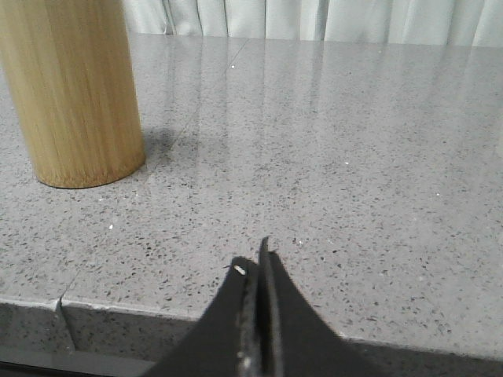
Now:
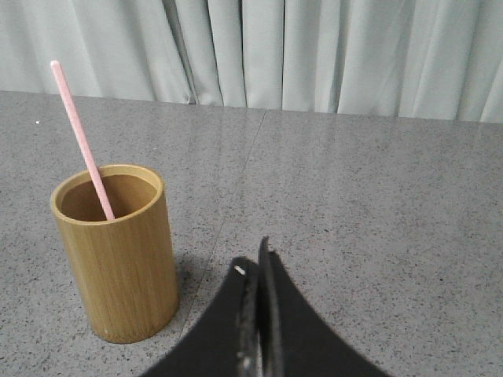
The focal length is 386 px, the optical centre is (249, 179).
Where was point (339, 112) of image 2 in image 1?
[326, 40]
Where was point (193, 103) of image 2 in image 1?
[170, 33]
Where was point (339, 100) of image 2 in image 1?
[325, 27]
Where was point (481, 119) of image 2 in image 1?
[473, 44]
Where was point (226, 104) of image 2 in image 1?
[206, 34]
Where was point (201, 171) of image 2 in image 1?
[176, 75]
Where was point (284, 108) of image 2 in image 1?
[268, 37]
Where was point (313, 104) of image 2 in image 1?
[299, 32]
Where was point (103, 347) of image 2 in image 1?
[49, 192]
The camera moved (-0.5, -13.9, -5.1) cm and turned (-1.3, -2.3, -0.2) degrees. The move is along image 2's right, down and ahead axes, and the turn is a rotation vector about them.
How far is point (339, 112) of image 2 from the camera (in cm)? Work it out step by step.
Match in image 1: (326, 40)
Lens distortion: small
Corrected for the turn = (326, 40) rotated by (1.3, 2.3, 0.2) degrees = (343, 29)
Parallax in y = 29 − 112 = -83 px
Pixels from centre = 29 − 179 = -150 px
Depth = (focal length × move down − pixels from centre × move ahead) ÷ parallax = (386 × (-13.9) − (-150) × (-5.1)) ÷ (-83) = (-5365.4 − 765) ÷ (-83) = -6130.4 ÷ (-83) = 73.9 cm
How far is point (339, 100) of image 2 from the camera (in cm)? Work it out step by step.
Match in image 1: (325, 27)
Lens distortion: small
Corrected for the turn = (325, 27) rotated by (1.3, 2.3, 0.2) degrees = (343, 16)
Parallax in y = 16 − 100 = -84 px
Pixels from centre = 16 − 179 = -163 px
Depth = (focal length × move down − pixels from centre × move ahead) ÷ parallax = (386 × (-13.9) − (-163) × (-5.1)) ÷ (-84) = (-5365.4 − 831.3) ÷ (-84) = -6196.7 ÷ (-84) = 73.8 cm
